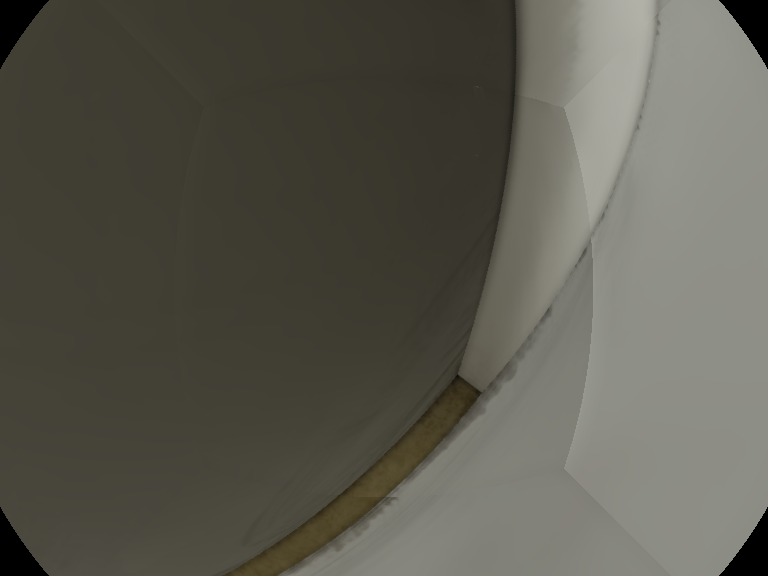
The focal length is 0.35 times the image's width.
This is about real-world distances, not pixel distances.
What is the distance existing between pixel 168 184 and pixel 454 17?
217mm

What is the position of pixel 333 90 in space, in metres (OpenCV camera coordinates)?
(-0.026, -0.103, 0.110)

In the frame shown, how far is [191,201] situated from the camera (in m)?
0.092

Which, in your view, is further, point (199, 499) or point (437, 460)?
point (437, 460)

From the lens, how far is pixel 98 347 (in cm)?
7.7

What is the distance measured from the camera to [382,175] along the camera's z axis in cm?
17.3

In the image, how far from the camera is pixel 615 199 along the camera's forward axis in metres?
0.181

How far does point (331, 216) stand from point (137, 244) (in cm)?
11.3

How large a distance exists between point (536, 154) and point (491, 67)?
0.143 metres

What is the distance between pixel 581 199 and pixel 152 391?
1.553 ft

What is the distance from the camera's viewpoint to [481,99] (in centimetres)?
20.1

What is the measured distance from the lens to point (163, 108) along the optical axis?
2.38 inches

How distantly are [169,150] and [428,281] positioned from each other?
29.6 cm

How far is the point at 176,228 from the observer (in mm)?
93

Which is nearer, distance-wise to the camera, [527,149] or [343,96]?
[343,96]

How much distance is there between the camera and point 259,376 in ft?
0.614

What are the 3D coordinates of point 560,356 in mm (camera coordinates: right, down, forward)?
(93, 36, 115)

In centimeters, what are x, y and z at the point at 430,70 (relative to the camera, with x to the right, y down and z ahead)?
(3.3, -15.4, 14.2)

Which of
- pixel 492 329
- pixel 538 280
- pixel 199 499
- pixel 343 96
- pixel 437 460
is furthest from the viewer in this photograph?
pixel 492 329

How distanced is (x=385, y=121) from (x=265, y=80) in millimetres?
83

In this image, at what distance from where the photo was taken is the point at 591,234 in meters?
0.291

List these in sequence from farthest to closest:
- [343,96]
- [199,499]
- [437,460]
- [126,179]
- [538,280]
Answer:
[538,280], [437,460], [199,499], [343,96], [126,179]
